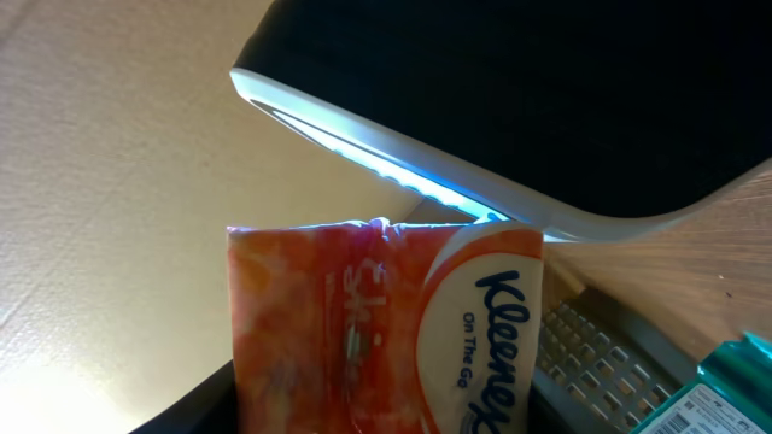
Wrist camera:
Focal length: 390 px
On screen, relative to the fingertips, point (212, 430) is lower.
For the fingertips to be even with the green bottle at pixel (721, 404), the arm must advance 9.7 centimeters.
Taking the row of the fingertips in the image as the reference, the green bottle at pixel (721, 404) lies below it.
